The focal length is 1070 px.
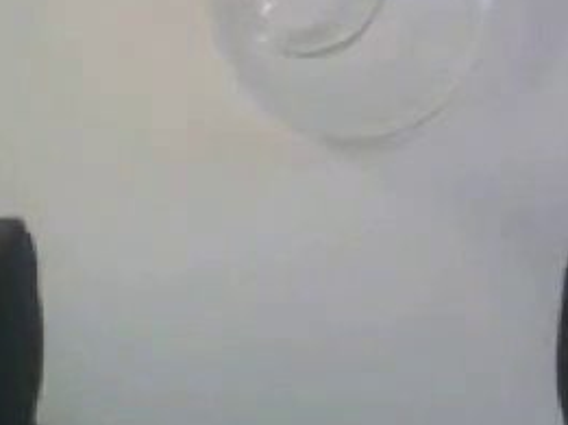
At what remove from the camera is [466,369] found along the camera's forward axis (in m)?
0.325

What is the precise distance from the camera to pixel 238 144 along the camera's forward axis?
353 millimetres

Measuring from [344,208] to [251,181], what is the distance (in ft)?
0.108

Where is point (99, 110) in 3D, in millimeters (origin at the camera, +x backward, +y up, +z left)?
(-372, 35, 64)

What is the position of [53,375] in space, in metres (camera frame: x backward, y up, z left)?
(-0.377, -0.054, 0.078)

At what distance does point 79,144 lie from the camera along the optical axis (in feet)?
1.229

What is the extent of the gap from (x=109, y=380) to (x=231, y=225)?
0.067 meters

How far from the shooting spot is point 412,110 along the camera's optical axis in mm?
331

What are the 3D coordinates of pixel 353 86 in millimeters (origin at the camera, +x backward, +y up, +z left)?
(-338, 40, -22)

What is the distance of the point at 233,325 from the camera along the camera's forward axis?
353mm

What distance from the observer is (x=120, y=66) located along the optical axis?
369mm

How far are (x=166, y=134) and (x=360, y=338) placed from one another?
9.3 cm

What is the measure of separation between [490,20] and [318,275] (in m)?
0.095

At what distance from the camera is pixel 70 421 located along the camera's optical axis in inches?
14.73

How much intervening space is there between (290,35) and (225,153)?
4.4 cm

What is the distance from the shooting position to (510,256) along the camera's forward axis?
1.050 feet

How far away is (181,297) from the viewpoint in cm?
36.0

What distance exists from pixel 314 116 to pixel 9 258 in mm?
240
